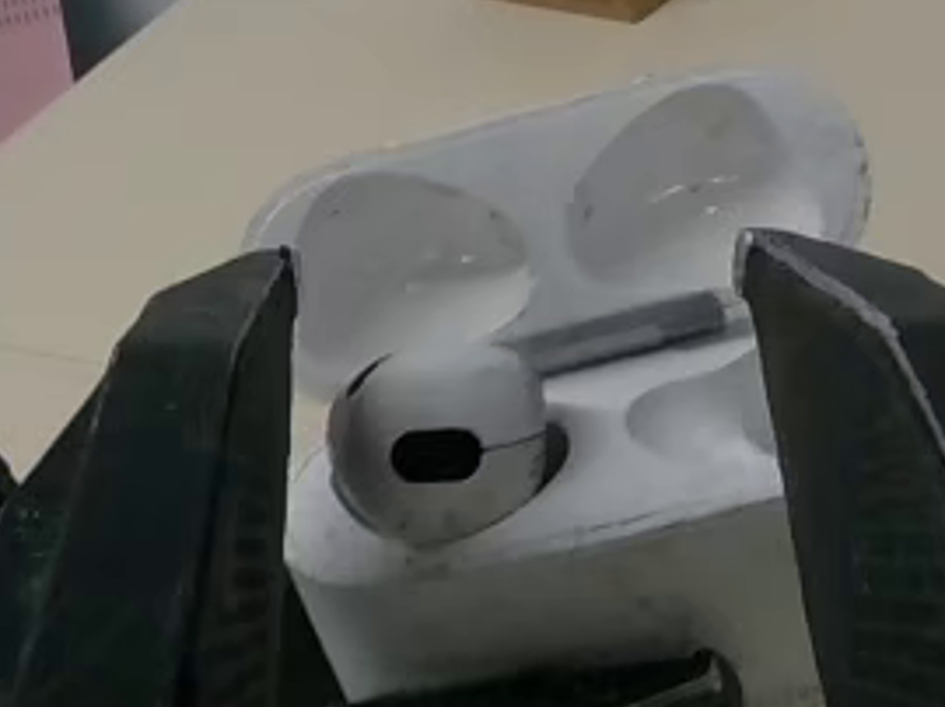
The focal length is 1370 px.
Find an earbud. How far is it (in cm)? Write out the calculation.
Position in the image: (442, 442)
Endpoints: (333, 478), (545, 407)
Size in the image = sqrt((545 - 333)^2 + (478 - 407)^2) = 224 px
True size ≈ 1.7 cm
Distance from the camera = focal length * true size / size in the image = 1370 * 1.7 / 224 = 10.4 cm
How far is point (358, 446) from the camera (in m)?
0.10
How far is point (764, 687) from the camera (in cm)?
10.8
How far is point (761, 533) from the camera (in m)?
0.10
